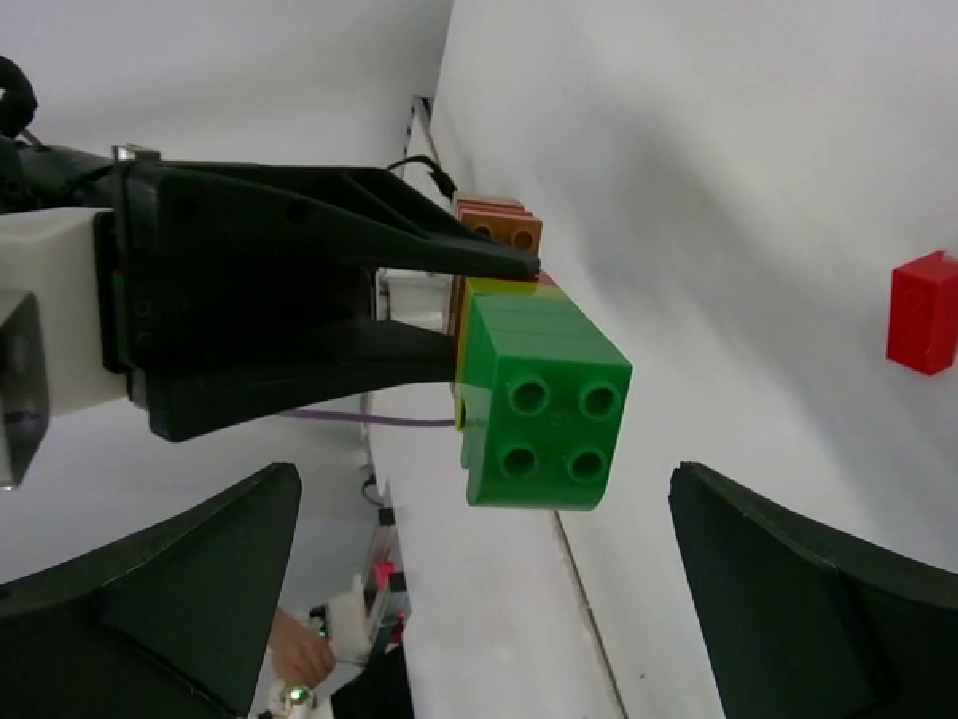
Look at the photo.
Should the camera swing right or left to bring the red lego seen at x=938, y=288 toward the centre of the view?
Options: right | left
right
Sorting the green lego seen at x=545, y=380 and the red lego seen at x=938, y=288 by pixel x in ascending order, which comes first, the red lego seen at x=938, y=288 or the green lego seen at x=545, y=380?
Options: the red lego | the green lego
the green lego
